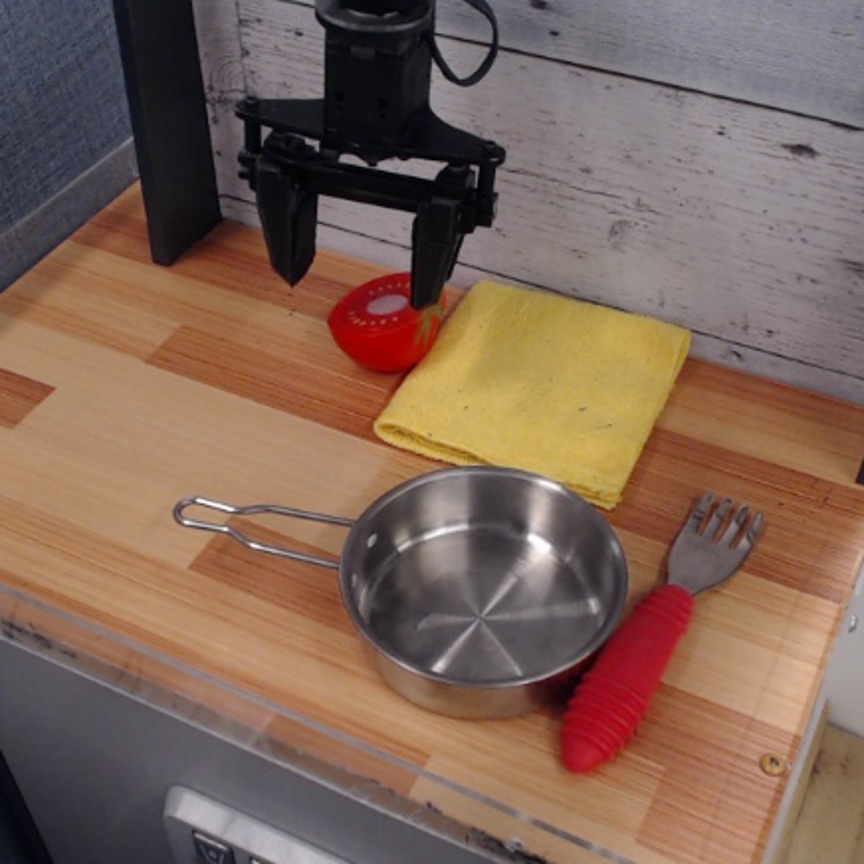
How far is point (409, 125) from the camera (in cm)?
44.4
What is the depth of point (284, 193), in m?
0.45
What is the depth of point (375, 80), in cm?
41.9
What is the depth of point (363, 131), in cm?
43.3
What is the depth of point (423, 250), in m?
0.45
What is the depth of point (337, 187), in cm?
45.7
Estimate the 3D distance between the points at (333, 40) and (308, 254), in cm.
10.2
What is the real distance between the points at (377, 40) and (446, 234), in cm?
7.5
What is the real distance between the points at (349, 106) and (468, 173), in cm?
5.1
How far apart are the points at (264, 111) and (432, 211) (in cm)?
7.4
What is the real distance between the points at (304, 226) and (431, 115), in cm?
6.7
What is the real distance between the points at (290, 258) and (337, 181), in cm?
3.7
